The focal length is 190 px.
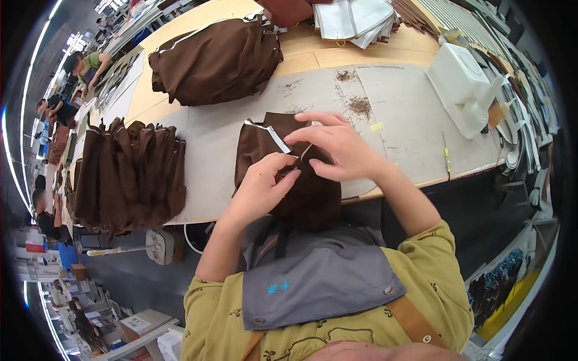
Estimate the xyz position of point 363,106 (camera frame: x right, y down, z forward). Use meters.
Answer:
(0.208, -0.180, 0.419)

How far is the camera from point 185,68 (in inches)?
14.48

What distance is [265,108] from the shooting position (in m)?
0.47

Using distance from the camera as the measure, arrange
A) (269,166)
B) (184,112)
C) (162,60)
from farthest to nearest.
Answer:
(184,112), (162,60), (269,166)

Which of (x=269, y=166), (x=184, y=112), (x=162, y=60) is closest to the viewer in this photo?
(x=269, y=166)

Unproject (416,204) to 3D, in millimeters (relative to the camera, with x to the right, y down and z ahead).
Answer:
(235, 48, 260)

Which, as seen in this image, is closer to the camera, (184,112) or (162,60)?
(162,60)

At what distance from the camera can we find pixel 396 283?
7.38 inches

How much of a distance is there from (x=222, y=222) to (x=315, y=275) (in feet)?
0.53

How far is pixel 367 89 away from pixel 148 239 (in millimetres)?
1545

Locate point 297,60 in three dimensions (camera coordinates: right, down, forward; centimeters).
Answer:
(4.7, -35.1, 48.1)

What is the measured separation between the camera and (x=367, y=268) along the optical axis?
0.743 feet

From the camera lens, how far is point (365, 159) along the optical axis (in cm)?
25.4

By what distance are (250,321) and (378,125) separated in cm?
47.0

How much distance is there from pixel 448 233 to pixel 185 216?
60.9cm

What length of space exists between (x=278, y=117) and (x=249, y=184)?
24.1 cm

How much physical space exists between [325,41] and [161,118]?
613mm

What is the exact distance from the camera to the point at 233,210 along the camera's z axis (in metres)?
0.27

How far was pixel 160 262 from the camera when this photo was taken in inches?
40.44

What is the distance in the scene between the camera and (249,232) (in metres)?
0.54

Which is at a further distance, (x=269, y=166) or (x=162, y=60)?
(x=162, y=60)

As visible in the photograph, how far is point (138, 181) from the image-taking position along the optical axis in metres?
0.30
